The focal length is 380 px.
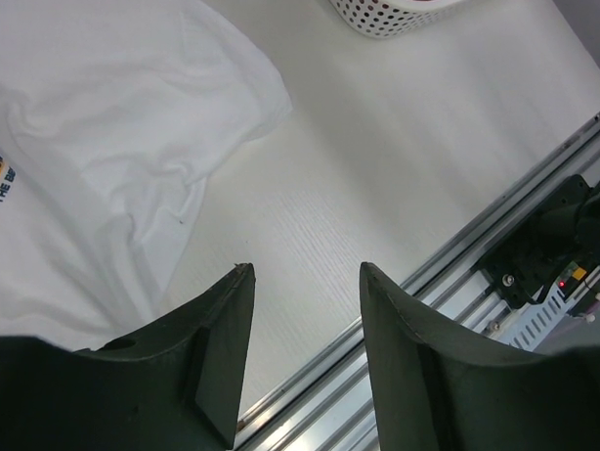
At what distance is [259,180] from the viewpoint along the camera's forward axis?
38.2 centimetres

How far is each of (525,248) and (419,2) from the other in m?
0.289

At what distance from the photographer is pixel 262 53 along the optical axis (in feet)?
1.251

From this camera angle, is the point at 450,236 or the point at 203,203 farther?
the point at 450,236

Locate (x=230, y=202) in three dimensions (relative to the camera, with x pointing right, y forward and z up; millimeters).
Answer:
(-67, 371, 23)

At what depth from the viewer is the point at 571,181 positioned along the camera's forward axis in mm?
475

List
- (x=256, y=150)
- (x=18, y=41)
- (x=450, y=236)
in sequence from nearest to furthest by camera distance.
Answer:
(x=18, y=41), (x=256, y=150), (x=450, y=236)

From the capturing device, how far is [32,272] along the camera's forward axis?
0.826 ft

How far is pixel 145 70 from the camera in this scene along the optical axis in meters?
0.317

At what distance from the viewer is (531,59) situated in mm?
507

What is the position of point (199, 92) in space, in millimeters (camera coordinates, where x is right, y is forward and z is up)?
(-89, 340, 119)

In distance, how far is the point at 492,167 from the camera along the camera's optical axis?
459mm

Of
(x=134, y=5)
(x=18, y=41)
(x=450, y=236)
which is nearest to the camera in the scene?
(x=18, y=41)

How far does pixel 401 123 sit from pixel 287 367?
0.291 m

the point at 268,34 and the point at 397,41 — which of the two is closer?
the point at 268,34

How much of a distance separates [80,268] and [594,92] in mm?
664

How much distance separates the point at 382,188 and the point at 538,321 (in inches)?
9.46

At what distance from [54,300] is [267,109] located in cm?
23.8

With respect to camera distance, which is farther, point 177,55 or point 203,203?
point 203,203

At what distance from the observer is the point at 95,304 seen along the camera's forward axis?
0.894 feet

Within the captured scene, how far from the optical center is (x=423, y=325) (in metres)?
0.088

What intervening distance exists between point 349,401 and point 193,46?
0.356 m

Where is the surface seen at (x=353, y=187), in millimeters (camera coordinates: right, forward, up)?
(57, 407, 41)
